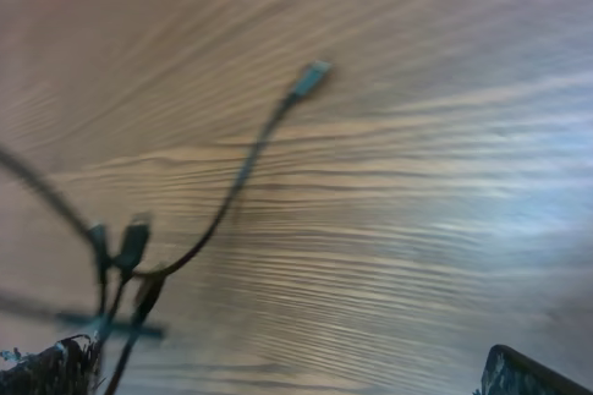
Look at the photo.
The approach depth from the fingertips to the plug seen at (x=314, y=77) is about 20.3 centimeters.
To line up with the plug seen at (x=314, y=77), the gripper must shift right.
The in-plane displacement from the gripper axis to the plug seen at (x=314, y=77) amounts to 1.3 centimeters to the right and 4.7 centimeters up.
